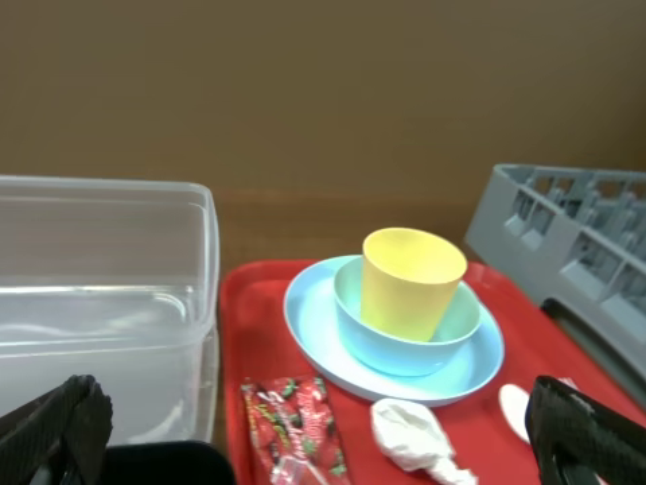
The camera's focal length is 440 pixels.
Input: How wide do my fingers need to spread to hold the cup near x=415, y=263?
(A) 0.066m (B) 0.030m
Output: (A) 0.066m
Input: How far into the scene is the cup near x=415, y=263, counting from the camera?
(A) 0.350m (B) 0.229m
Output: (A) 0.350m
